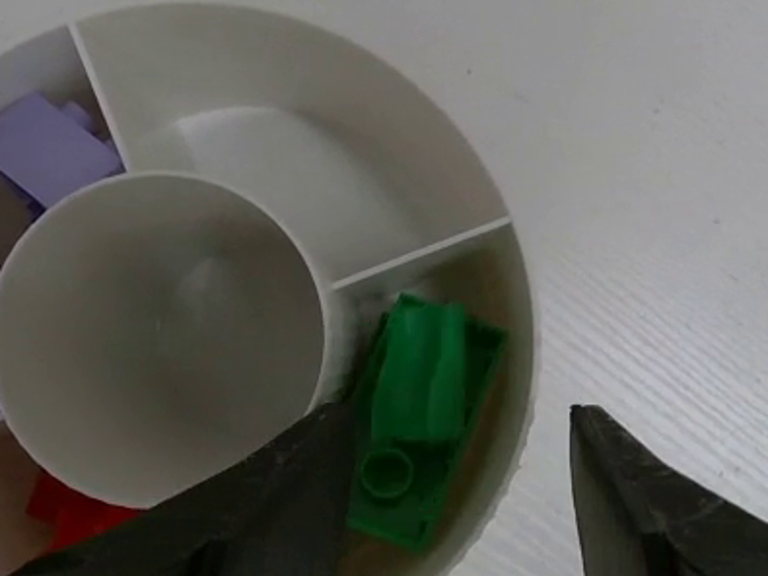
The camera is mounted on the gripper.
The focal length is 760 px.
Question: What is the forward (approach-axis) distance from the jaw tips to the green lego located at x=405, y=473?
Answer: 1.3 cm.

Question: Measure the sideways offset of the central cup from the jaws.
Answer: 8.8 cm to the left.

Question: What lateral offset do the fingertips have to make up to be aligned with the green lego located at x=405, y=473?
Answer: 1.4 cm to the left.

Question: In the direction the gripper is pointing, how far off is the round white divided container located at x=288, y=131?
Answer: 11.6 cm.

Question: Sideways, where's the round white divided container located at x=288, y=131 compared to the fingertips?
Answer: 5.5 cm to the left.

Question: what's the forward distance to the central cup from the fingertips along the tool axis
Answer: 6.1 cm.

